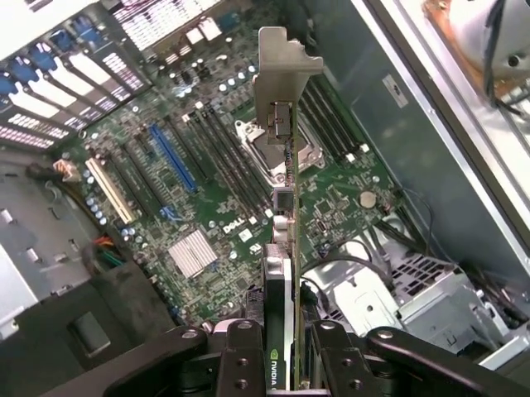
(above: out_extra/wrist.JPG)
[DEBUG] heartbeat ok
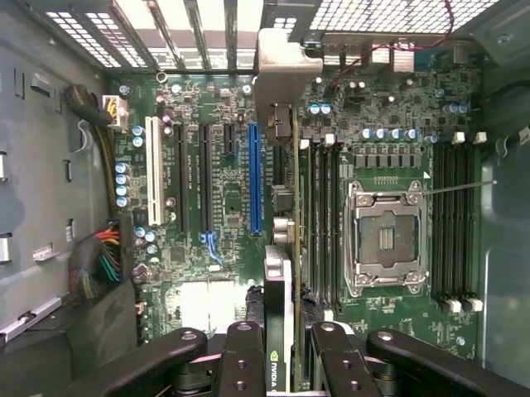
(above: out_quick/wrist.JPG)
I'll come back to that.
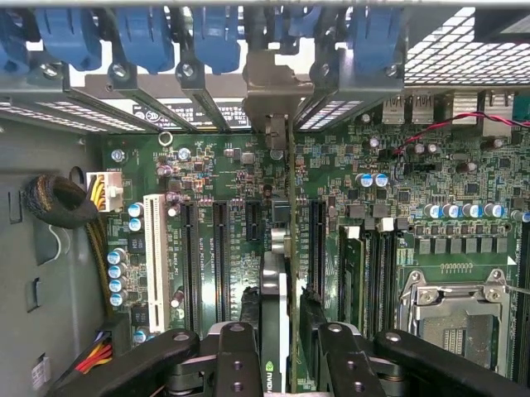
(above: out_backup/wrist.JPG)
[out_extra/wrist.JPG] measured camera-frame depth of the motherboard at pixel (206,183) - 389 mm
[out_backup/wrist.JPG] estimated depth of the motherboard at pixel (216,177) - 208 mm
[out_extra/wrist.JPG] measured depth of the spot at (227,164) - 388 mm
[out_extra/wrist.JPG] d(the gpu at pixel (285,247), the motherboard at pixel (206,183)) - 253 mm
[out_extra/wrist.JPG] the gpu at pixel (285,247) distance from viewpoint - 153 mm
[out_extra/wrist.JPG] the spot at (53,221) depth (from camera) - 321 mm
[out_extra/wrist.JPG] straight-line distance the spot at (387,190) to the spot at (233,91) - 220 mm
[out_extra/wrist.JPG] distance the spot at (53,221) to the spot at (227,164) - 190 mm
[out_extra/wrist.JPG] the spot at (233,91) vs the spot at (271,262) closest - the spot at (271,262)
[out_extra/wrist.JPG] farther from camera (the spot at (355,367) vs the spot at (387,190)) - the spot at (387,190)
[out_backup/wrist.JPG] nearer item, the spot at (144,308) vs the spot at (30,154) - the spot at (30,154)
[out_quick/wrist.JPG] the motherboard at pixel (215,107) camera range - 272 mm
